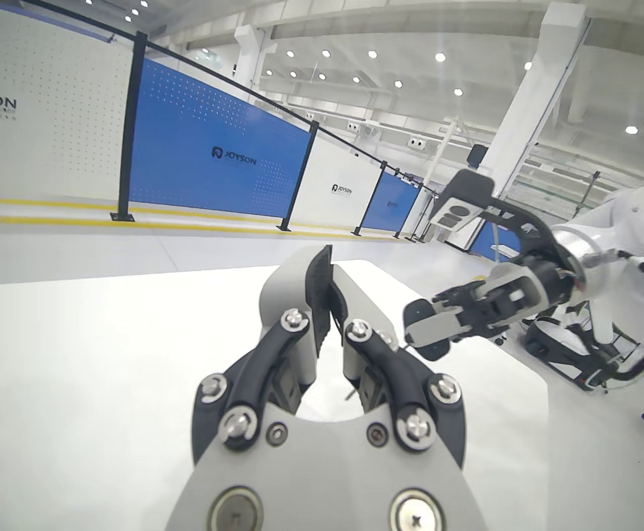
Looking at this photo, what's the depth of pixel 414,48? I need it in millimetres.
4380 millimetres
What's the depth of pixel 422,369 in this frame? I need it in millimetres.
78 millimetres
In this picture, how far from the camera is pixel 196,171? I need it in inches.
71.8 inches
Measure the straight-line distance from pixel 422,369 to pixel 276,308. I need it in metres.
0.058 metres
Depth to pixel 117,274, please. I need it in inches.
47.2 inches
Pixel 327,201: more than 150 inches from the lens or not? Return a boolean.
false
